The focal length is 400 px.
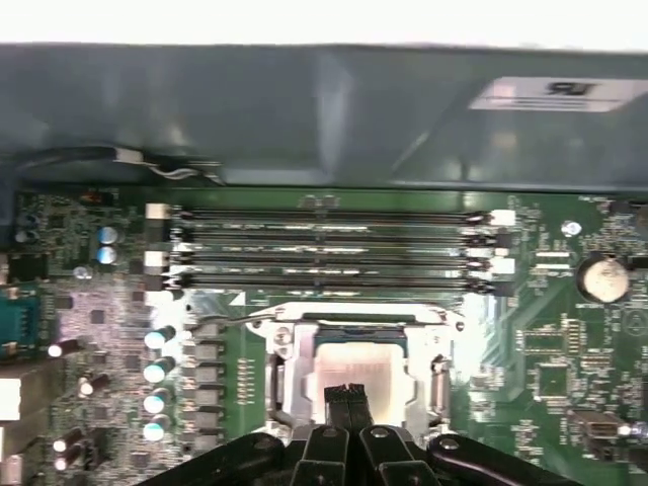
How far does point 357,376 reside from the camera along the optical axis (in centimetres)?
17.8

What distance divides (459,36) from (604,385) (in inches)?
7.70

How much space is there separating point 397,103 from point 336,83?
16 mm

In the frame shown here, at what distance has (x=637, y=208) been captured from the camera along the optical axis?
18.7 centimetres

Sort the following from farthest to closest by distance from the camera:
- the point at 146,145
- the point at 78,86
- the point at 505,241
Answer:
1. the point at 505,241
2. the point at 146,145
3. the point at 78,86

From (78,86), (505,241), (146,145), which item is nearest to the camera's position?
(78,86)

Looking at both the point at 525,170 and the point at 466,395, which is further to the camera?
the point at 466,395

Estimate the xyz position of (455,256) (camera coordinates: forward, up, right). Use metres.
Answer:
(0.184, -0.004, 0.061)

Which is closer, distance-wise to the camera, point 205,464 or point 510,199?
point 205,464

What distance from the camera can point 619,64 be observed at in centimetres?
6.5

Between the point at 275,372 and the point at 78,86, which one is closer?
the point at 78,86

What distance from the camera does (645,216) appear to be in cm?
18.7

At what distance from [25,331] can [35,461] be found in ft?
0.192

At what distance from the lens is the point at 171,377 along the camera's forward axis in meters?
0.186

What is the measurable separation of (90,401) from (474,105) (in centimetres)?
20.1

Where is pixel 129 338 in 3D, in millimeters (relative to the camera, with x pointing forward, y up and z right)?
(186, -43, -90)

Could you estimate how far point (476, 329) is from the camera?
0.613 feet

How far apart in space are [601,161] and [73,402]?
23.9 cm

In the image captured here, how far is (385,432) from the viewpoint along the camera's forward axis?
4.40 inches

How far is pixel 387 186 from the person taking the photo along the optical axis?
0.184 m

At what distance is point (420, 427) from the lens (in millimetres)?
179

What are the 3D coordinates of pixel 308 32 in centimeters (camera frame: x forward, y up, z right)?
(6.3, 3.4, -0.2)

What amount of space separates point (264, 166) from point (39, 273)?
0.381 ft
